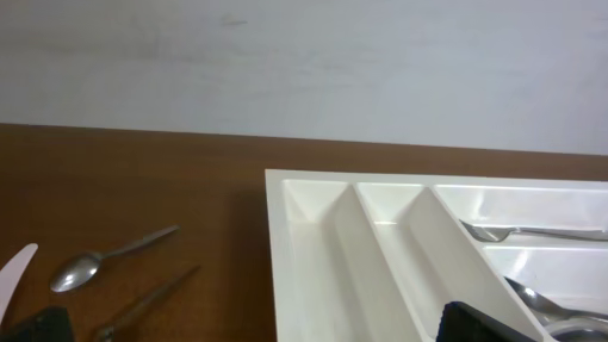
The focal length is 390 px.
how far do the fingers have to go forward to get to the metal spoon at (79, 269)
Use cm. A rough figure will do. 19 cm
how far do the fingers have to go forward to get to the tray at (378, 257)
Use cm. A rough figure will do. 20 cm
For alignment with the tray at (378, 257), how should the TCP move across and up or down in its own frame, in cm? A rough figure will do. Right by 10 cm; down by 12 cm
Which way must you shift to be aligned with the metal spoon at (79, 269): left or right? Left
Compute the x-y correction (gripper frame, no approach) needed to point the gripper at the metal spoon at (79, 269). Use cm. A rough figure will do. Left by 15 cm; down by 13 cm
